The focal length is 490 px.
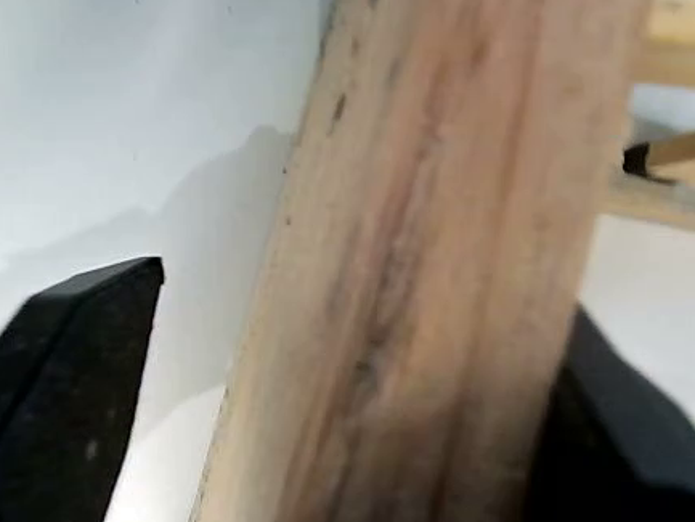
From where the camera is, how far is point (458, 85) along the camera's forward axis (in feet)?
0.201

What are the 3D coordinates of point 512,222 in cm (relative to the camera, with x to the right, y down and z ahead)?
(2.0, -0.5, 6.1)

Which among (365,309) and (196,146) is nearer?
(365,309)

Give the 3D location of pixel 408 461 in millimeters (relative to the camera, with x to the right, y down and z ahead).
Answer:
(7, 24, 60)

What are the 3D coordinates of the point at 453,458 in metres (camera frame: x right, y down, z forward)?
(0.013, 0.024, 0.060)

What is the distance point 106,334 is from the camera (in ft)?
0.246

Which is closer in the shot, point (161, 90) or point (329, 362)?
point (329, 362)

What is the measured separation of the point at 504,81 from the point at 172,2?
0.129 metres

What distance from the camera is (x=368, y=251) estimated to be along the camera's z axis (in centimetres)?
6.1

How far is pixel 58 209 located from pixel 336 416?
124 mm

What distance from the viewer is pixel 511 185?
61 millimetres

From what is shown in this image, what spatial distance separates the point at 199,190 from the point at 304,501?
0.374 feet

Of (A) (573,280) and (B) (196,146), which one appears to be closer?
(A) (573,280)

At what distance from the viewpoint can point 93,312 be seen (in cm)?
7.0

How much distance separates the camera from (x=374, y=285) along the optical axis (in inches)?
2.37

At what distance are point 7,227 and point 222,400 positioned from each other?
0.083 metres

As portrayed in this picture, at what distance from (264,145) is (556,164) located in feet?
0.366

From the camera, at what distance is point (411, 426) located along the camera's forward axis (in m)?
0.059

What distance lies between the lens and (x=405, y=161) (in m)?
0.061

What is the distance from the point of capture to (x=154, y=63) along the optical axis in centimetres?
14.7

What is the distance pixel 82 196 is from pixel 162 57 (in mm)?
50
